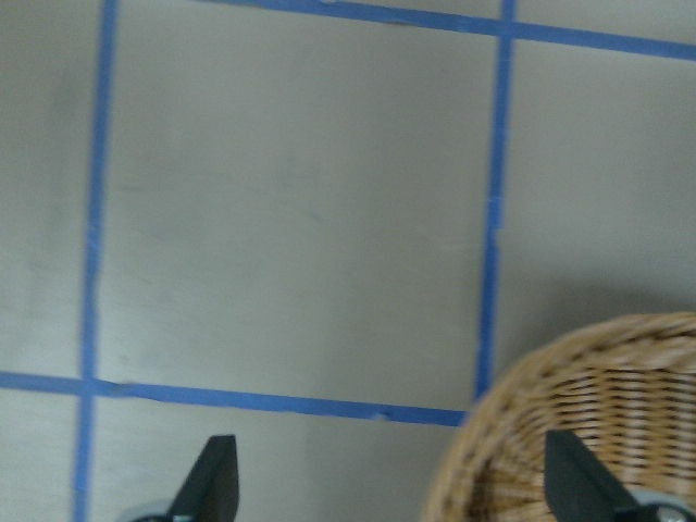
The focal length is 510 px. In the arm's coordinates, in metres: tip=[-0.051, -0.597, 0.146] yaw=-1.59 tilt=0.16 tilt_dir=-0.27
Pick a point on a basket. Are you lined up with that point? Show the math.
Basket: at (614, 381)
Going straight down, the gripper lands at: (362, 366)
Offset right in the picture ≈ 0.147 m
Offset up in the picture ≈ -0.011 m
Picture right, in the arm's axes = (cos(yaw), sin(yaw)) = (cos(-1.59), sin(-1.59)) = (-0.019, -1.000)
Picture up, in the arm's axes = (-sin(yaw), cos(yaw)) = (1.000, -0.019)
Move = offset right × picture right + offset up × picture up = 0.147 × (-0.019, -1.000) + (-0.011) × (1.000, -0.019) = (-0.014, -0.147) m
Goal = tip + move = (-0.051, -0.597) + (-0.014, -0.147) = (-0.065, -0.744) m
Length of the move = √((-0.014)² + (-0.147)²) = 0.148 m
Lined up (within 0.02 m)? 0.148 ≥ 0.02, so no
